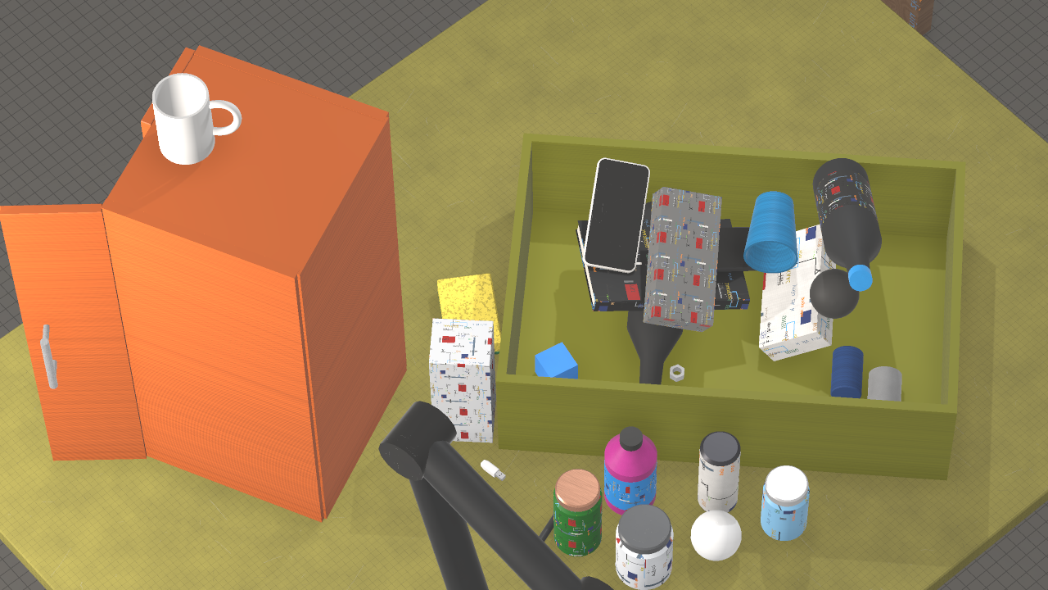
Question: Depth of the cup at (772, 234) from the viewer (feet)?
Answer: It's about 17.2 ft away.

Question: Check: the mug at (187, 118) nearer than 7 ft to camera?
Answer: No

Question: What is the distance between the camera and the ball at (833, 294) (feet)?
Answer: The ball at (833, 294) sits about 17.1 ft away.

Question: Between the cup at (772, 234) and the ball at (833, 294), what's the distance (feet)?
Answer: approx 0.4 ft

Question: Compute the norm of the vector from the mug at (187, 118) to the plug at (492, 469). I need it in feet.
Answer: It comes to 2.5 ft.

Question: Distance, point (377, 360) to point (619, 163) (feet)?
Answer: Looks like 1.4 ft.

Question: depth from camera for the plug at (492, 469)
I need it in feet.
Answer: Depth: 17.1 ft.

